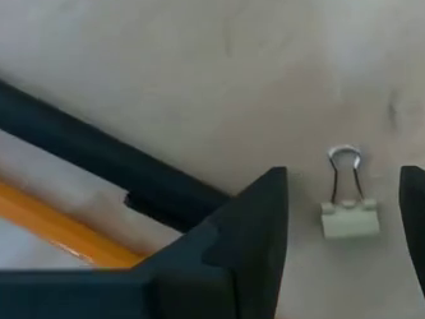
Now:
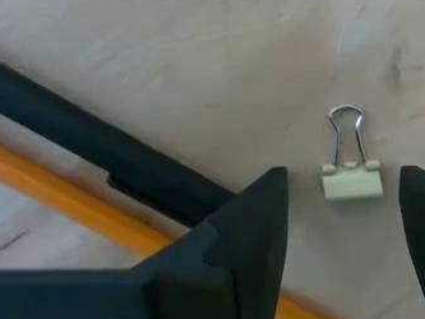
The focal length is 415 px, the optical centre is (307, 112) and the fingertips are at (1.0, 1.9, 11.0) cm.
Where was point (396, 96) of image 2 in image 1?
[393, 136]
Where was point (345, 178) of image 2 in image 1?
[343, 218]
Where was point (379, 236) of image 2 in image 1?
[376, 273]
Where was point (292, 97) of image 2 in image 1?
[293, 137]
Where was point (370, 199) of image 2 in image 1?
[368, 238]
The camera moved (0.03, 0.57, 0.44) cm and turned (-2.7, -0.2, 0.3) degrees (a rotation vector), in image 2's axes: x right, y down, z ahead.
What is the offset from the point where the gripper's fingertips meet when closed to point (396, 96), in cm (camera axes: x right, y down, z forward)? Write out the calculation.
Same point in image 1: (393, 136)
Lens distortion: small
Without the rotation = (393, 136) rotated by (2.7, 0.2, -0.3) degrees = (394, 116)
Parallax in y = 116 - 96 = 20 px
Pixels from centre = 116 - 112 = 4 px
Depth = (focal length * move down - pixels from centre * move ahead) / parallax = (415 * 0.57 - 4 * 0.44) / 20 = (236.55 - 1.76) / 20 = 234.79 / 20 = 11.7 cm
Right of the camera = (x - centre x) * depth / focal length = (396 - 307) * 11.7 / 415 = 2.5 cm
Down from the camera = (y - centre y) * depth / focal length = (96 - 112) * 11.7 / 415 = -0.5 cm
From the fingertips = (right, down, depth) - fingertips = (2.5, -0.5, 11.7) - (1.0, 1.9, 11.0) = (1.5, -2.4, 0.7) cm
If I closed now, would that point be between the fingertips? no
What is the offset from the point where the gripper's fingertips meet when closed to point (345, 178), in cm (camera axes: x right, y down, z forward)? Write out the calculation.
Same point in image 1: (343, 218)
Lens distortion: small
Without the rotation = (343, 218) rotated by (2.7, 0.2, -0.3) degrees = (345, 197)
Parallax in y = 197 - 178 = 19 px
Pixels from centre = 197 - 112 = 85 px
Depth = (focal length * move down - pixels from centre * move ahead) / parallax = (415 * 0.57 - 85 * 0.44) / 19 = (236.55 - 37.4) / 19 = 199.15 / 19 = 10.5 cm
Right of the camera = (x - centre x) * depth / focal length = (345 - 307) * 10.5 / 415 = 1.0 cm
Down from the camera = (y - centre y) * depth / focal length = (178 - 112) * 10.5 / 415 = 1.7 cm
From the fingertips = (right, down, depth) - fingertips = (1.0, 1.7, 10.5) - (1.0, 1.9, 11.0) = (0.0, -0.2, -0.5) cm
If I closed now, would that point be between the fingertips? yes
